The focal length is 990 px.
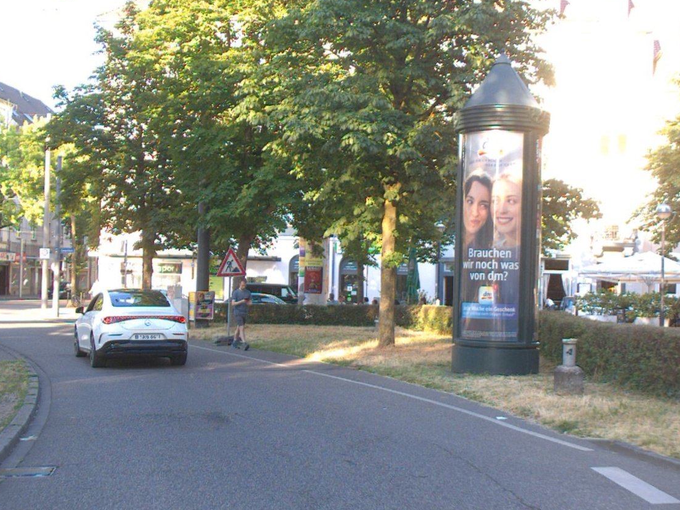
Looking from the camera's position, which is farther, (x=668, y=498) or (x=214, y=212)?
(x=214, y=212)

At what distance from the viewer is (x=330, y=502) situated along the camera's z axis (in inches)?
282

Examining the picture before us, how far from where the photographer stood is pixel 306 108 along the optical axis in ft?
65.9

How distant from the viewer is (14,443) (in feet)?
31.9

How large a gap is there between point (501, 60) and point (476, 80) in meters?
1.42

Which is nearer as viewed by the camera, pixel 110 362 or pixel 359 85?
pixel 110 362

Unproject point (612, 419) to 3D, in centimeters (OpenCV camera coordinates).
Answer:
(303, 174, 1092)

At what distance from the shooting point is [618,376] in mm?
14676

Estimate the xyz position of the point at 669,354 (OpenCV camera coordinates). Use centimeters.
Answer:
(435, 125, 1300)

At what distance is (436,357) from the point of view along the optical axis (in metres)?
19.9

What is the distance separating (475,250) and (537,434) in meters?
6.83

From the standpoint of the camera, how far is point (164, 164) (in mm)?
35476

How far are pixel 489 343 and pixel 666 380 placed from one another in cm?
378

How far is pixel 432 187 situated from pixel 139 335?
6501 mm

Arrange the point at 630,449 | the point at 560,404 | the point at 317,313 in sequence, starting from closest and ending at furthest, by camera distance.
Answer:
the point at 630,449
the point at 560,404
the point at 317,313

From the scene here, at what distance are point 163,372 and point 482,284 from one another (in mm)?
5970

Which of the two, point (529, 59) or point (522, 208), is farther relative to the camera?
point (529, 59)

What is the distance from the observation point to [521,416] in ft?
39.3

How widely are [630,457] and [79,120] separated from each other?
1200 inches

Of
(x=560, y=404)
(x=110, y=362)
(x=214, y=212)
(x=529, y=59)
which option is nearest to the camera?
(x=560, y=404)

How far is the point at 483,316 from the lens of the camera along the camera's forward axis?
16.9m

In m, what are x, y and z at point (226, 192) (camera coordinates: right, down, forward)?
(-3.31, -1.75, 29.07)

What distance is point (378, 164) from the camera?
70.6 ft
